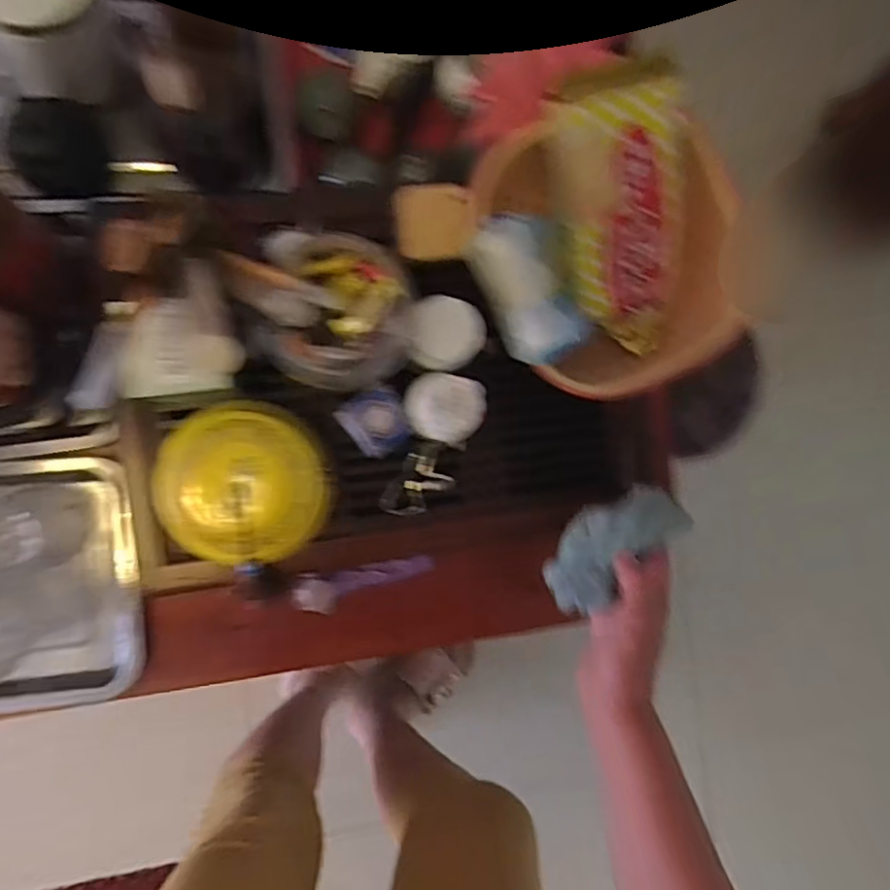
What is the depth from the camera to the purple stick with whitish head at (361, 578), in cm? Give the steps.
Opposite edges: (290, 592), (433, 567)
Physical size parallel to the image plane ≈ 13.4 cm
Size in the image = √((433 - 290)² + (592 - 567)²) = 145 px
Focal length ≈ 620 px
Depth = focal length × physical size / size in the image = 620 × 13.4 / 145 = 57.3 cm
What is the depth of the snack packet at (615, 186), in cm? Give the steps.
Opposite edges: (613, 62), (632, 354)
Physical size parallel to the image plane ≈ 22.2 cm
Size in the image = √((632 - 613)² + (354 - 62)²) = 293 px
Depth = focal length × physical size / size in the image = 620 × 22.2 / 293 = 47.0 cm
